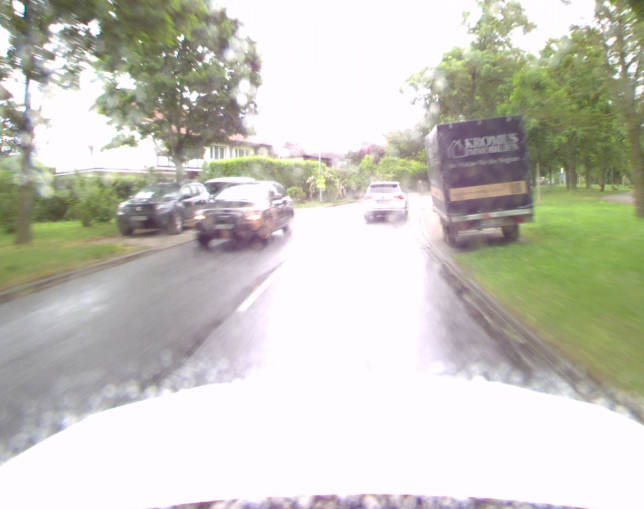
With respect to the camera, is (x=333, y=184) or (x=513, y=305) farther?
(x=333, y=184)

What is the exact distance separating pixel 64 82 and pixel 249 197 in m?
6.46

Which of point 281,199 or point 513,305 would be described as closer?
point 513,305

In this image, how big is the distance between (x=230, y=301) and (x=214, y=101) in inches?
582

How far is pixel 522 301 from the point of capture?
6187 mm

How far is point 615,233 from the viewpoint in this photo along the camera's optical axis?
35.4ft

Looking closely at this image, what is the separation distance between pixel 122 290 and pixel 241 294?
192 cm

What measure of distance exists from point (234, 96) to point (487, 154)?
12119 mm

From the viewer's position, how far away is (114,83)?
798 inches

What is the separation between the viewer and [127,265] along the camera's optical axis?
1012 centimetres

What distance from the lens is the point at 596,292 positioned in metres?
6.21

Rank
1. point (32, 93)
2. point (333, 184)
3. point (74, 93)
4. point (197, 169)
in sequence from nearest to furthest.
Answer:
point (32, 93) → point (74, 93) → point (333, 184) → point (197, 169)

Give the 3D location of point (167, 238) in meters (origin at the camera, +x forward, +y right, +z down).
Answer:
(14.52, -4.28, -0.53)

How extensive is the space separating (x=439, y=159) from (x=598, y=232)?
384cm

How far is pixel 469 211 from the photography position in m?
10.8

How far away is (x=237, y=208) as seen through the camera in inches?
513

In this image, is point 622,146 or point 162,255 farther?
point 622,146

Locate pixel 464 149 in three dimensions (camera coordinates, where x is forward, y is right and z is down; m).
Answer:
(10.64, 3.06, -2.25)

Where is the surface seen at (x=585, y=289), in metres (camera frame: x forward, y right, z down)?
(6.35, 3.29, 0.40)

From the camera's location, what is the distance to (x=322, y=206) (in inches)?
1280

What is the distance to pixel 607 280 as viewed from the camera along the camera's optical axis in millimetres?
6743

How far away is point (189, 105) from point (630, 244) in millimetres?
18816

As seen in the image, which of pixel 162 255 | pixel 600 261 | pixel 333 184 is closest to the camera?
pixel 600 261
